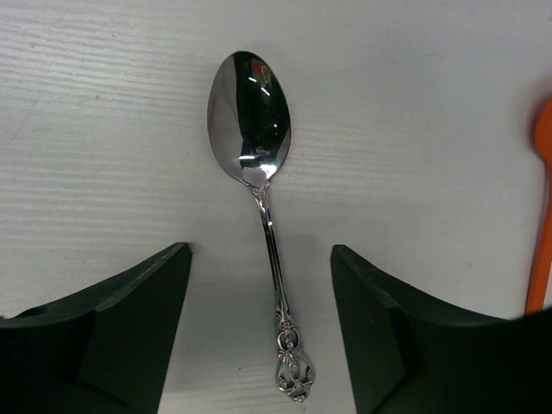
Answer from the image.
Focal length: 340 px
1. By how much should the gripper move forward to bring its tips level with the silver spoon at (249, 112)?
It's 25 millimeters.
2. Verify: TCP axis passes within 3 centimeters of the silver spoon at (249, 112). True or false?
False
